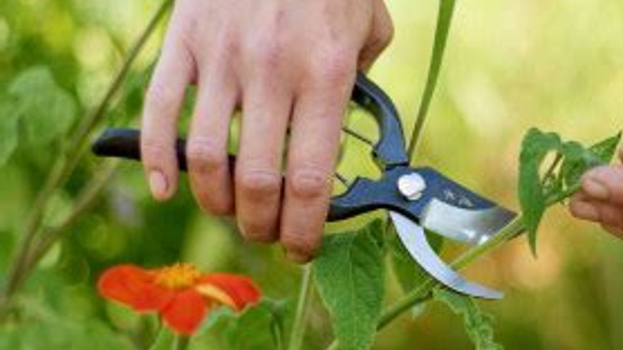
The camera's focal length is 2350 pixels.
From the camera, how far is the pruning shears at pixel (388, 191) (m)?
1.127 meters
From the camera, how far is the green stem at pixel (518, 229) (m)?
1.084 meters
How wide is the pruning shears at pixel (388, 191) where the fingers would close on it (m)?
0.052 meters
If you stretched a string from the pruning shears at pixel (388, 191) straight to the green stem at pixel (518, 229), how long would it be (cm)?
7.8 centimeters
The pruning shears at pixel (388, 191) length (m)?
0.193 meters
